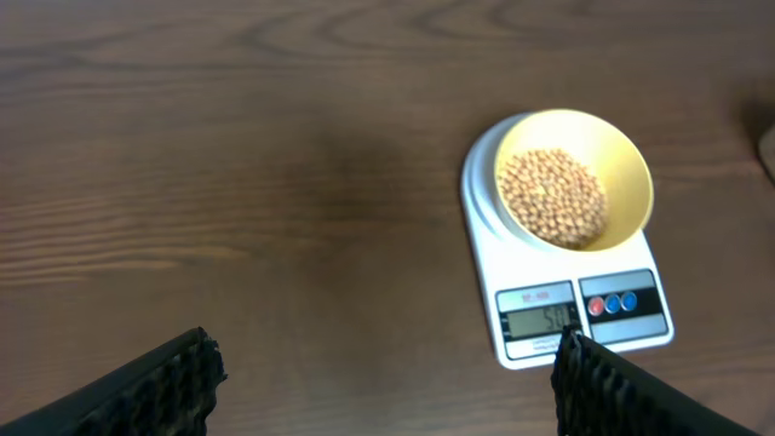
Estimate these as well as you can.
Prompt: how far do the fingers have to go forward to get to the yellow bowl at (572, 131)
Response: 0.254 meters

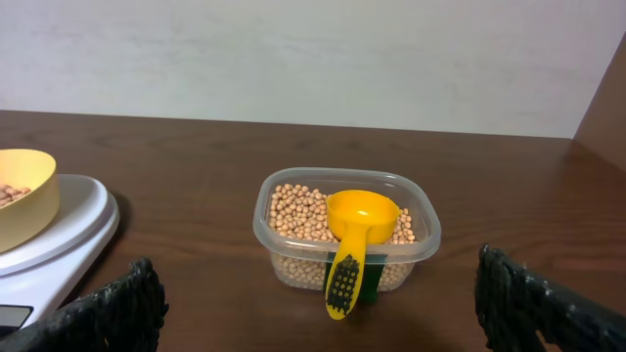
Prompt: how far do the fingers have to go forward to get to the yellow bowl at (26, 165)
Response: 0.209 meters

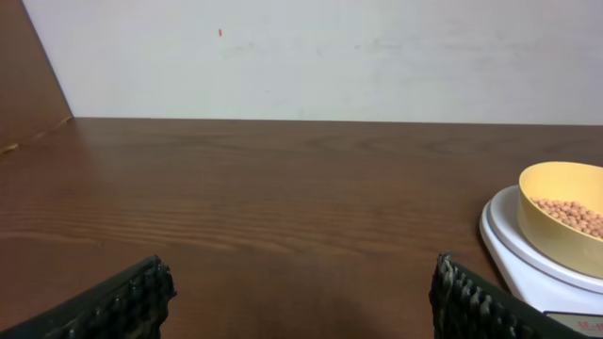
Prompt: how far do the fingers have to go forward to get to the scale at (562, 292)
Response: 0.107 meters

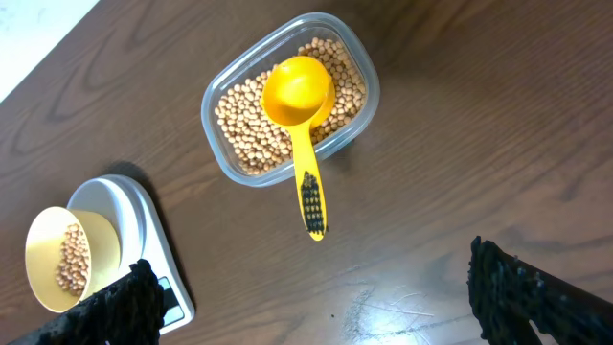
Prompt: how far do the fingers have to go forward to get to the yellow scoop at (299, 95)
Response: 0.215 meters

